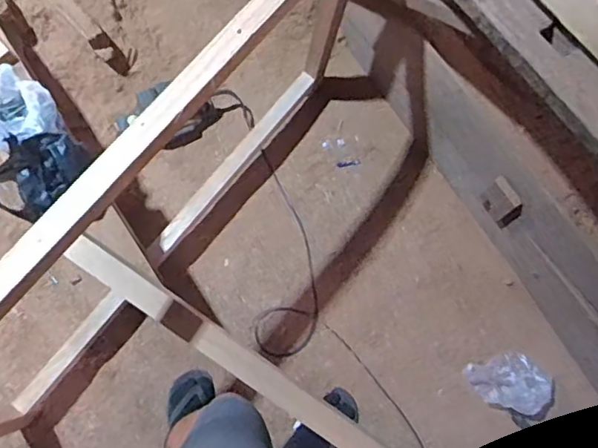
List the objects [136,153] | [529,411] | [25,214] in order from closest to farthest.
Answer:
1. [136,153]
2. [25,214]
3. [529,411]

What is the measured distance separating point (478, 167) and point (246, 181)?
62.9cm

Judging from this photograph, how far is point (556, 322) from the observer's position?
1.271 m

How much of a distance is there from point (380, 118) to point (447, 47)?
0.296 metres

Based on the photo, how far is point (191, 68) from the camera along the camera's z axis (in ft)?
2.828

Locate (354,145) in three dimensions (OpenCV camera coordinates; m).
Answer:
(0.160, -0.228, 1.595)

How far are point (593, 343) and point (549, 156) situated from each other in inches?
16.35

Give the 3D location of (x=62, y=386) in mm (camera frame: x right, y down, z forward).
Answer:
(-587, 403, 1373)

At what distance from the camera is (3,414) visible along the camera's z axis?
1.227 meters

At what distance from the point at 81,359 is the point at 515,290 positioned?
42.98 inches

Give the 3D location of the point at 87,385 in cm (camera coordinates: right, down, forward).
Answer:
(-53.6, 41.0, 140.3)

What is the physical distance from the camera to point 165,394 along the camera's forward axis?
4.603 feet

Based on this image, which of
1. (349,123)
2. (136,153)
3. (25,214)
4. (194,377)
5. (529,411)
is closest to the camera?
(136,153)

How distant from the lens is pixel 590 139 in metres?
0.794

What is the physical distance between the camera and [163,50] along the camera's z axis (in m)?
1.650

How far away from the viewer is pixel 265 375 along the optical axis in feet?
3.603

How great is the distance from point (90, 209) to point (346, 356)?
0.827 meters

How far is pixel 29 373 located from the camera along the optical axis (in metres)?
1.450

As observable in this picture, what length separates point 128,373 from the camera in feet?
4.656

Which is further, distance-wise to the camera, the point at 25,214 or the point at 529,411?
the point at 529,411

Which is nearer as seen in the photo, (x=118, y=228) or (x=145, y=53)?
(x=118, y=228)

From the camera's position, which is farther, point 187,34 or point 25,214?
point 187,34

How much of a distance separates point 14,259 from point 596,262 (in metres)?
1.021
